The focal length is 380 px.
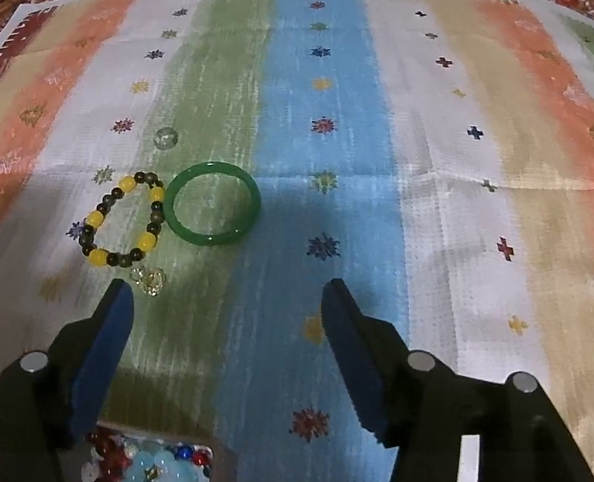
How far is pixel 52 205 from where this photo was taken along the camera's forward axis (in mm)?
278

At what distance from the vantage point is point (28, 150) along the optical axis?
31.2 cm

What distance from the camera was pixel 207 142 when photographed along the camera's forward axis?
314mm

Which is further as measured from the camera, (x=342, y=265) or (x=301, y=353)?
(x=342, y=265)

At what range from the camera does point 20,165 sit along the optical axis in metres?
0.302

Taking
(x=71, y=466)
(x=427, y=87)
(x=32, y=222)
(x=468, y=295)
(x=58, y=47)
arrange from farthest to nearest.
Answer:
1. (x=58, y=47)
2. (x=427, y=87)
3. (x=32, y=222)
4. (x=468, y=295)
5. (x=71, y=466)

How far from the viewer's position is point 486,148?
30.7 centimetres

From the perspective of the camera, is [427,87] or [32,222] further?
[427,87]

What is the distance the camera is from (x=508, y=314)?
0.234 m

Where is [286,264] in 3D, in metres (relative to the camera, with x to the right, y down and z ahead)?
(-0.007, 0.016, 0.257)

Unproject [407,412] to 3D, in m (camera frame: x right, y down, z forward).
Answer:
(0.025, 0.037, 0.073)

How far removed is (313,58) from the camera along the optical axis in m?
0.372

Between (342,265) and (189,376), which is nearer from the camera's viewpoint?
(189,376)

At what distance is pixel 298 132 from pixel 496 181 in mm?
179

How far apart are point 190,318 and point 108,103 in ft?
0.847

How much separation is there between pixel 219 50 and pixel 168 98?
0.095m

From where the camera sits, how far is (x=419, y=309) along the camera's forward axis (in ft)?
0.785

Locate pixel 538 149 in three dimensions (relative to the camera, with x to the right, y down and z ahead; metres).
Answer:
(0.241, -0.078, 0.309)

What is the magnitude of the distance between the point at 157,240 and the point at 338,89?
22.1cm

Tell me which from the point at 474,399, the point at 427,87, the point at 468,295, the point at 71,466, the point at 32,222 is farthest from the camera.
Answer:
the point at 427,87

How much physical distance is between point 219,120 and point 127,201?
11.3 cm

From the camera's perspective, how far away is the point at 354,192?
28.6 centimetres

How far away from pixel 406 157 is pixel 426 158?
0.018 meters
